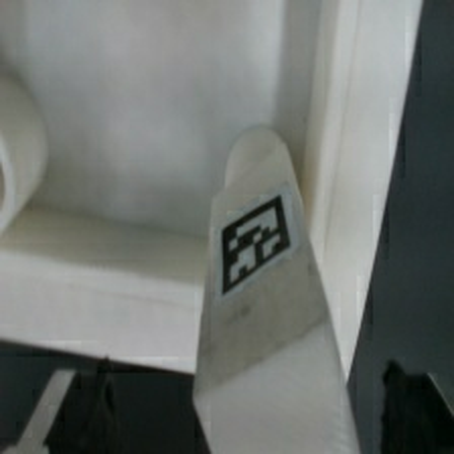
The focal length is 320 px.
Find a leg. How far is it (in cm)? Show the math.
Location: (260, 305)
Endpoints: (203, 309), (323, 287)
Apparent size = sqrt((323 - 203)**2 + (309 - 287)**2) = 122 px
Actual size ~ 3.2 cm
Depth = focal length * actual size / apparent size = 320 * 3.2 / 122 = 8.4 cm
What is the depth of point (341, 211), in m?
0.13
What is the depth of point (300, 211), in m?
0.10
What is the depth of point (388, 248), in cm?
16.4
